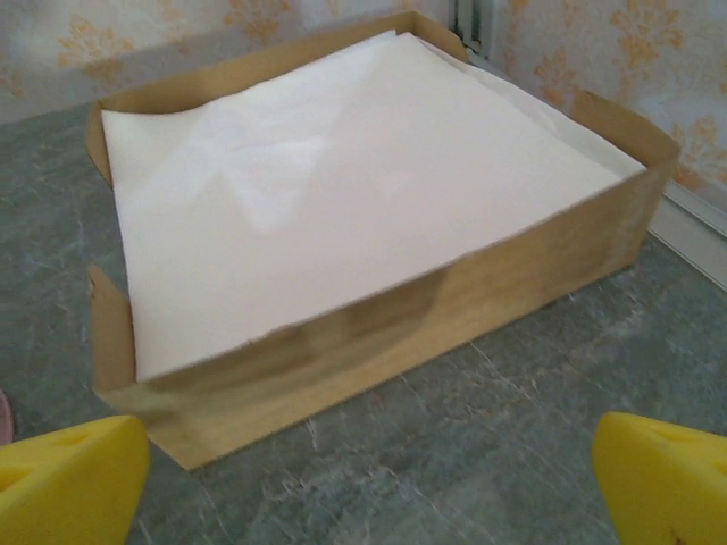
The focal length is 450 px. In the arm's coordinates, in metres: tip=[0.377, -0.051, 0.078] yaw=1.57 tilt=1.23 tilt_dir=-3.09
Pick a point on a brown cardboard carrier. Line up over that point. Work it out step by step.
Brown cardboard carrier: at (208, 409)
Spot straight below the gripper: (397, 522)
Gap right in the picture ≈ -0.055 m
Gap up in the picture ≈ 0.025 m
Picture right, in the arm's axes = (cos(yaw), sin(yaw)) = (cos(1.57), sin(1.57)) = (0.001, 1.000)
Picture up, in the arm's axes = (-sin(yaw), cos(yaw)) = (-1.000, 0.001)
Move = gap right × picture right + gap up × picture up = -0.055 × (0.001, 1.000) + 0.025 × (-1.000, 0.001) = (-0.025, -0.055) m
Target = tip + move = (0.377, -0.051) + (-0.025, -0.055) = (0.352, -0.106) m
Distance to move = √((-0.025)² + (-0.055)²) = 0.060 m
Lined up before moving (within 0.02 m)? 0.060 ≥ 0.02, so no
